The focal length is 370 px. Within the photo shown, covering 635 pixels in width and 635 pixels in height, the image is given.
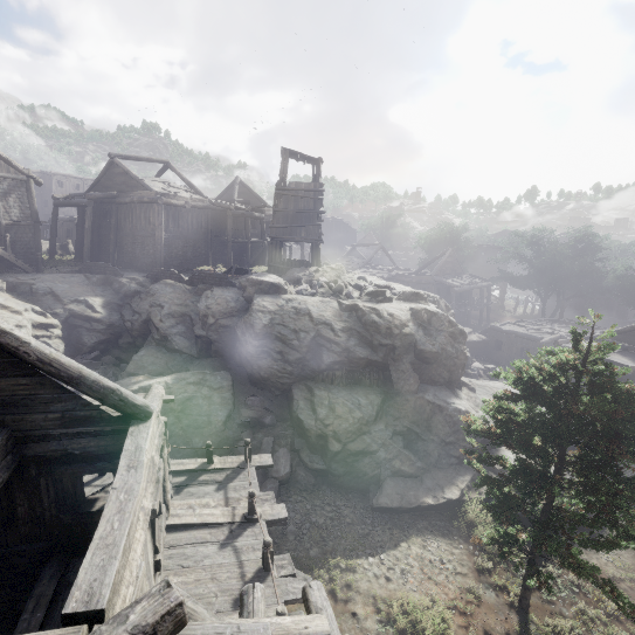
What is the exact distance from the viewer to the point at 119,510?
5130 mm

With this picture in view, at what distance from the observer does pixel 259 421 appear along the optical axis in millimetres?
16374

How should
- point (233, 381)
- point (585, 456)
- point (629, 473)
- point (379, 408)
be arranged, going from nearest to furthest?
point (585, 456) → point (379, 408) → point (233, 381) → point (629, 473)

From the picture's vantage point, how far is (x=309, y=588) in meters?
4.73

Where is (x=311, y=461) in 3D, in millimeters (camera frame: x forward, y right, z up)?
(14831, -271, -5563)

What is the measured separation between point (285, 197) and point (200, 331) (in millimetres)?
12177

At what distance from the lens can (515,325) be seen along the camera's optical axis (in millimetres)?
34202

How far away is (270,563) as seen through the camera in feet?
24.8

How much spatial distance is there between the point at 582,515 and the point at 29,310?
2392 cm

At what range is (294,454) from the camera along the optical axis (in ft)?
49.9

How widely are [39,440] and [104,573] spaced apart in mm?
4132

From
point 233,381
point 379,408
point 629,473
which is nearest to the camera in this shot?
point 379,408

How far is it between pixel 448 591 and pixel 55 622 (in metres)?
9.90

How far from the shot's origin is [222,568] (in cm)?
789

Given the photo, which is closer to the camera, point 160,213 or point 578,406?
point 578,406

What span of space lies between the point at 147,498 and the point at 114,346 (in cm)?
1875

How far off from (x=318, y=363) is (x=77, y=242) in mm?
25029

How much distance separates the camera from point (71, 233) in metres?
36.5

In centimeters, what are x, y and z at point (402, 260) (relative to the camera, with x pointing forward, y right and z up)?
(6714, 1500, 1033)

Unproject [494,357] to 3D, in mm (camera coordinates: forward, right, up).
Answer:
(33766, 15298, -3382)

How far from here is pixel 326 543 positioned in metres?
12.3

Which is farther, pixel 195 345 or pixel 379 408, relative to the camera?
pixel 195 345

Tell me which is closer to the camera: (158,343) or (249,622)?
(249,622)
